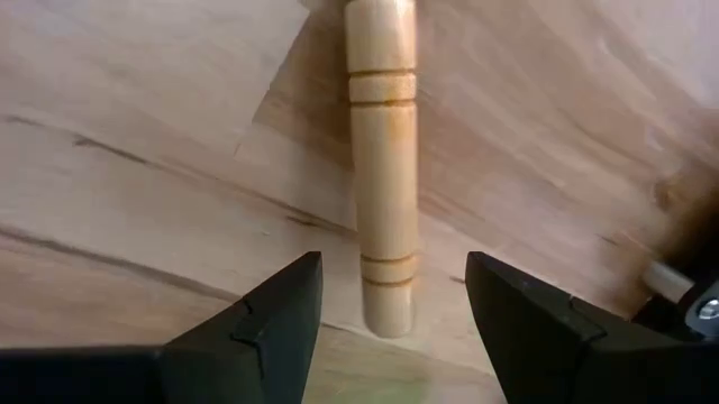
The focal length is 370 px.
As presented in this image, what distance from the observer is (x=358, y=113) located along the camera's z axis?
0.092 metres

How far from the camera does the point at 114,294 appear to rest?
0.372ft

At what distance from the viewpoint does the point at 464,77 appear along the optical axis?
0.113 metres

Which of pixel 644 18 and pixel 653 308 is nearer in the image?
pixel 644 18

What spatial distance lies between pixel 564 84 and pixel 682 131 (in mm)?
64

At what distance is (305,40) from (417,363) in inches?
5.39

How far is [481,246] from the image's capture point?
143mm

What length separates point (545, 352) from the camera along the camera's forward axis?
69 mm

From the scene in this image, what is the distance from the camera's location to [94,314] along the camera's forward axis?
115 mm

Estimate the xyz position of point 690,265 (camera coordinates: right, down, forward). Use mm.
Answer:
(149, 29, 166)

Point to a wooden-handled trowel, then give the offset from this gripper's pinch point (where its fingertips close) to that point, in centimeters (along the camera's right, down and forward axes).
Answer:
(382,168), offset (-0.6, -2.7, -1.6)

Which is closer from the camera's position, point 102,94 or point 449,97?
point 102,94

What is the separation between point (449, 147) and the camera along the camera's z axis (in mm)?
122

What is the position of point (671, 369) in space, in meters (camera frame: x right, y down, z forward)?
(0.037, 0.021, 0.044)

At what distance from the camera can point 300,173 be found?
112 millimetres

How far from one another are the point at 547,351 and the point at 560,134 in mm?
89

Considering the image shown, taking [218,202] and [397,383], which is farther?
[397,383]

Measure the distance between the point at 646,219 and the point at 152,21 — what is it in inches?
7.79
